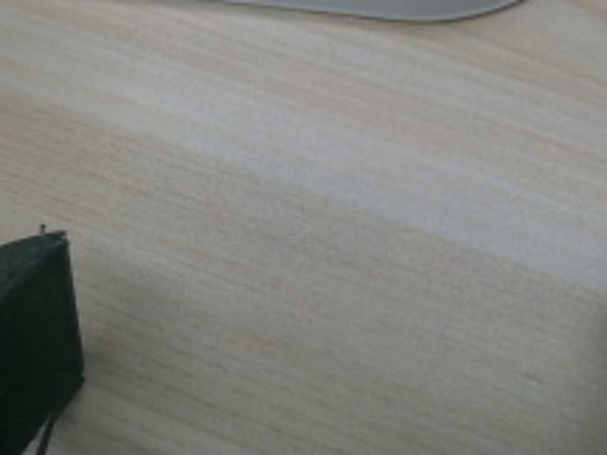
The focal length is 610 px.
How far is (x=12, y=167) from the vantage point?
11.6cm

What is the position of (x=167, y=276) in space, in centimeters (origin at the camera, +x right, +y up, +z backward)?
(-2.3, -0.8, -10.6)

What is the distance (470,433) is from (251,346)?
37 millimetres

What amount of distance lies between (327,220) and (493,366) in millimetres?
37

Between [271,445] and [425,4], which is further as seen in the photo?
[425,4]

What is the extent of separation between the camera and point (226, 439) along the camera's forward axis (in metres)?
0.094

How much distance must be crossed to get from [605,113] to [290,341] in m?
0.076

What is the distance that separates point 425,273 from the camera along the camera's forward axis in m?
0.104

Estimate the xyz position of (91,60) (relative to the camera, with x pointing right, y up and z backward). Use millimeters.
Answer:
(-44, 35, -127)

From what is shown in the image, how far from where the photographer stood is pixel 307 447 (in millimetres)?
93

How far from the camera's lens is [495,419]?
9.3cm

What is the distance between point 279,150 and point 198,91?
0.022m

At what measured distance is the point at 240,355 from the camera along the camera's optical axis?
0.325 feet

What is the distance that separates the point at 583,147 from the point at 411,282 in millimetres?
44

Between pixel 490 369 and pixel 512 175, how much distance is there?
3.7 centimetres

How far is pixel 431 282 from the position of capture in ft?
0.340

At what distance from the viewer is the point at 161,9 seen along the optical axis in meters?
0.132

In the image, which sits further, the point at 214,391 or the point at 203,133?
the point at 203,133

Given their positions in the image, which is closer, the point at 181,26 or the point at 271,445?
the point at 271,445

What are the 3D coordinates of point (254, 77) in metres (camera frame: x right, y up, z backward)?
(-0.010, 0.031, -0.124)

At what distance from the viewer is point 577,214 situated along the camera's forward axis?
0.108 metres
